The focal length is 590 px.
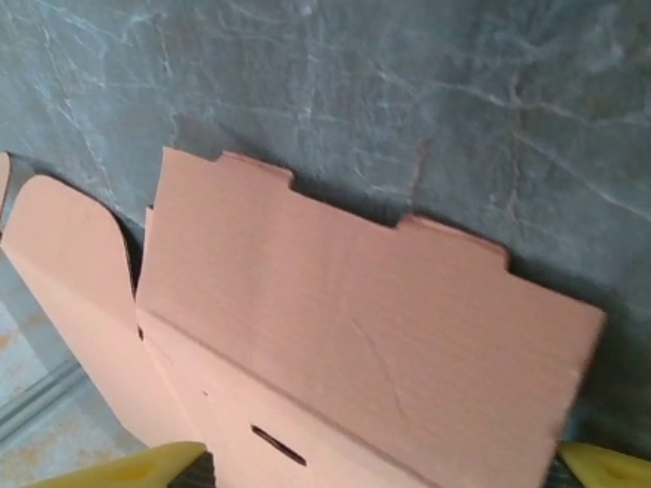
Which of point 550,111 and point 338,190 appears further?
point 338,190

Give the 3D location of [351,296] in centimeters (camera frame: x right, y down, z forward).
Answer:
(0.5, 0.9, 10.4)

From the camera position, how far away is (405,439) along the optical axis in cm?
9.9

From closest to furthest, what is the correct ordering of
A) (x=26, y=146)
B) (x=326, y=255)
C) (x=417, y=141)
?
(x=417, y=141) → (x=326, y=255) → (x=26, y=146)

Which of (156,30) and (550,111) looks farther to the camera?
(156,30)

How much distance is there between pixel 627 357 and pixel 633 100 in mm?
40

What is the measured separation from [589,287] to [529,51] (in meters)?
0.034

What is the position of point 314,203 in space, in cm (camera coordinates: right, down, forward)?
(-0.2, -0.7, 10.8)

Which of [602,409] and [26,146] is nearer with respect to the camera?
[602,409]

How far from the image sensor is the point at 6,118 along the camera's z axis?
0.229 meters

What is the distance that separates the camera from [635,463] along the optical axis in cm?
7.6

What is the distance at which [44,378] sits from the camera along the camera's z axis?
81.8 cm

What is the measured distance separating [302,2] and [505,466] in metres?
0.076

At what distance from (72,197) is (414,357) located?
0.548 ft

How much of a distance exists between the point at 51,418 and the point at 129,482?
2.760ft

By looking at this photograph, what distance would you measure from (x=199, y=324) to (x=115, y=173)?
0.070 meters

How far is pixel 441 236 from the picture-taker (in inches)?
3.61

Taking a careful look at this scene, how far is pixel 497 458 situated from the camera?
0.087 meters

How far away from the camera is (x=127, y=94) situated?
145 mm

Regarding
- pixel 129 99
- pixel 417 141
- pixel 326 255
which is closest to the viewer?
pixel 417 141

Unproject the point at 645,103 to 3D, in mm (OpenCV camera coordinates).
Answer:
(34, -15, 59)

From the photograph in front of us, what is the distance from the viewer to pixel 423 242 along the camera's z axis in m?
0.094

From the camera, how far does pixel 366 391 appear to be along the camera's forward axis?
10.4 centimetres
